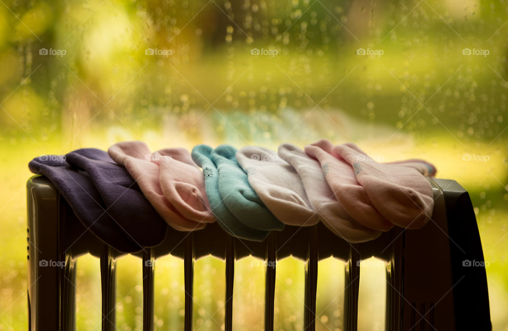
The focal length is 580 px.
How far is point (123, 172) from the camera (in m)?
0.597
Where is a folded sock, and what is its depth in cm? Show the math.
Position in the image: (83, 200)
Edges: (43, 156), (132, 251)
Size in pixels = sqrt((132 - 43)^2 + (251 - 156)^2) = 130 px
Real size ≈ 12.6 cm
Distance = focal length * real size / size in pixels = 580 * 12.6 / 130 = 56.2 cm
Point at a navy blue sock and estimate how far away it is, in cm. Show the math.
Position in the image: (120, 196)
Edges: (81, 149), (160, 242)
Size in pixels = sqrt((160 - 81)^2 + (242 - 149)^2) = 122 px
Real size ≈ 11.7 cm
Distance = focal length * real size / size in pixels = 580 * 11.7 / 122 = 55.6 cm
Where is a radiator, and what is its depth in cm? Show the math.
Position in the image: (407, 258)
Edges: (29, 261), (483, 271)
Size in pixels = sqrt((483 - 29)^2 + (271 - 261)^2) = 454 px
Real size ≈ 44.7 cm
Distance = focal length * real size / size in pixels = 580 * 44.7 / 454 = 57.1 cm
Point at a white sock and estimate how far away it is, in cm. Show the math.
Position in the image: (277, 186)
Edges: (244, 147), (310, 224)
Size in pixels = sqrt((310 - 244)^2 + (224 - 147)^2) = 101 px
Real size ≈ 10.1 cm
Distance = focal length * real size / size in pixels = 580 * 10.1 / 101 = 58.0 cm
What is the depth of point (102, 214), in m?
0.557
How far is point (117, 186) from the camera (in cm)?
56.9
